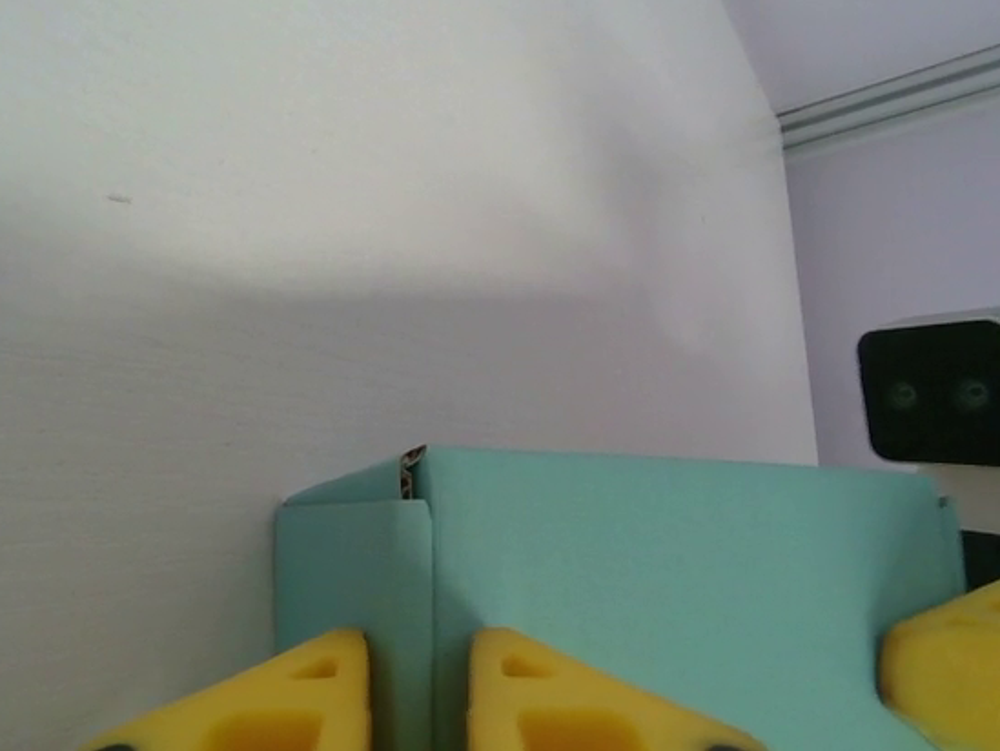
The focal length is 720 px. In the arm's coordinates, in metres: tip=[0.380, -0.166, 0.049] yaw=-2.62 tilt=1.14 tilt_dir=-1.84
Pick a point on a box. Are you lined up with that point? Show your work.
Box: pixel (738, 587)
Where the gripper would land, going straight down: (240, 653)
Error right in the picture ~ 0.054 m
Error up in the picture ~ 0.009 m
Picture right, in the arm's axes = (cos(yaw), sin(yaw)) = (cos(-2.62), sin(-2.62)) = (-0.867, -0.498)
Picture up, in the arm's axes = (-sin(yaw), cos(yaw)) = (0.498, -0.867)
Move = error right * picture right + error up * picture up = 0.054 * (-0.867, -0.498) + 0.009 * (0.498, -0.867) = (-0.042, -0.035) m
New position = tip + move = (0.380, -0.166) + (-0.042, -0.035) = (0.338, -0.201) m
Length of the move = sqrt((-0.042)**2 + (-0.035)**2) = 0.055 m
Lined up (within 0.02 m)? 0.055 >= 0.02, so no
